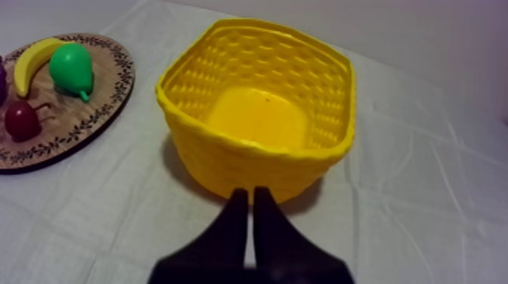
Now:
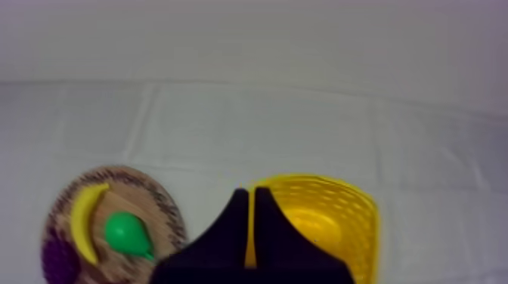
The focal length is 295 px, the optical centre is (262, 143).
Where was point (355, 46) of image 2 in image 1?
out of view
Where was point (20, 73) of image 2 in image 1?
out of view
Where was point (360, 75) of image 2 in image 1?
[338, 27]
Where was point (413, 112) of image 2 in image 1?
[384, 73]
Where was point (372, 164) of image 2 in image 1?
hidden
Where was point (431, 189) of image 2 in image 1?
[403, 126]
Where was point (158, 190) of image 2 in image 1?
[121, 51]
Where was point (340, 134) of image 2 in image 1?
hidden
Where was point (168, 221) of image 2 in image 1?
[120, 72]
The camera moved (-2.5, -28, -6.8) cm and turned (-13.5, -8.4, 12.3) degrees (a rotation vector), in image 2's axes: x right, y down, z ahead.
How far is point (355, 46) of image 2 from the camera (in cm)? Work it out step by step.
Match in image 1: out of view, so can't triangulate
Depth by eye ≈ 49.7 cm
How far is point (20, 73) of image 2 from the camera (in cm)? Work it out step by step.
Match in image 1: out of view, so can't triangulate
Depth by eye ≈ 62.7 cm
